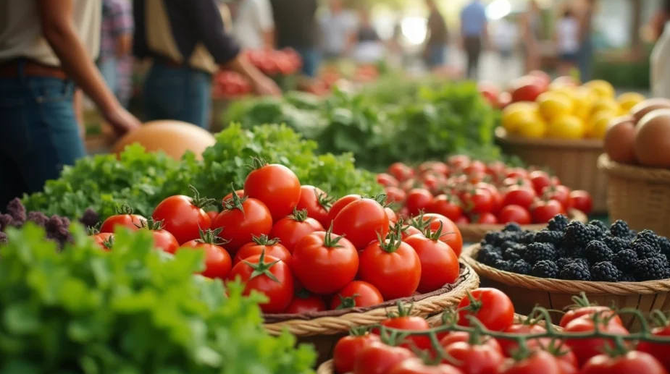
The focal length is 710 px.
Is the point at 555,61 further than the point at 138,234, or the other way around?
the point at 555,61

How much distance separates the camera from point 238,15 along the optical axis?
9.73 m

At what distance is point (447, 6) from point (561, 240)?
4557cm

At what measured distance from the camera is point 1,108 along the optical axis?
330 cm

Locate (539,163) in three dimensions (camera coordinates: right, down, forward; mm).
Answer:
(1468, -172, 5069)

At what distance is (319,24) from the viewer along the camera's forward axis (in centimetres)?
1742

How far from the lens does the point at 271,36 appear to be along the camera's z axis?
32.0 feet

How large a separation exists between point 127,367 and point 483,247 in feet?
6.06

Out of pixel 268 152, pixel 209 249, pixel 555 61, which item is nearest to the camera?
pixel 209 249

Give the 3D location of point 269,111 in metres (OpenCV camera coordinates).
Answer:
(-0.48, -0.56, 5.26)

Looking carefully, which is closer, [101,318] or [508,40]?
[101,318]

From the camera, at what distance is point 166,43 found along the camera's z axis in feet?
16.1

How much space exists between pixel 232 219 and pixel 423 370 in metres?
0.87

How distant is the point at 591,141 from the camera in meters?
4.81

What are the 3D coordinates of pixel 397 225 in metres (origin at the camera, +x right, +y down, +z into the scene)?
(0.18, 0.11, 2.00)

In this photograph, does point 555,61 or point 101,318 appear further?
point 555,61

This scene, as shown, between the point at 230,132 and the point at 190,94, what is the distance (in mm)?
2502

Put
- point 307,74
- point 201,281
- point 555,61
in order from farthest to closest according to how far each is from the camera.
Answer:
point 555,61 → point 307,74 → point 201,281

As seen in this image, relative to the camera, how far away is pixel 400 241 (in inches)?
77.8

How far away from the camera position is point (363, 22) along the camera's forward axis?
22.0 metres

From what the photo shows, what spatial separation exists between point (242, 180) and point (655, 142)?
6.76 feet

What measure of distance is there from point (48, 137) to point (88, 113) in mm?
4552

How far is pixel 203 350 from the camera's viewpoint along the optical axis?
1247 mm
